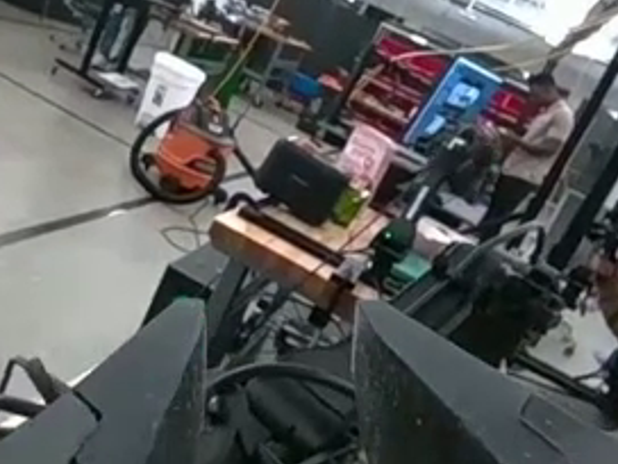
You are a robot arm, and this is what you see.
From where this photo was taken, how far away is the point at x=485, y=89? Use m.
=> 3.447 m.
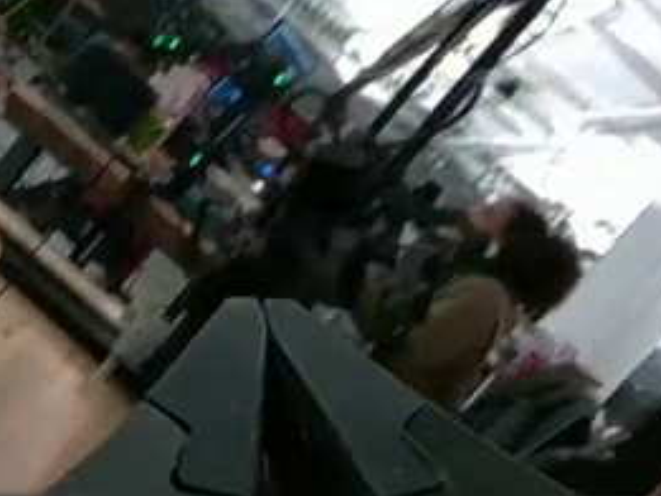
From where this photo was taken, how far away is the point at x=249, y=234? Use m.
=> 0.629 m.
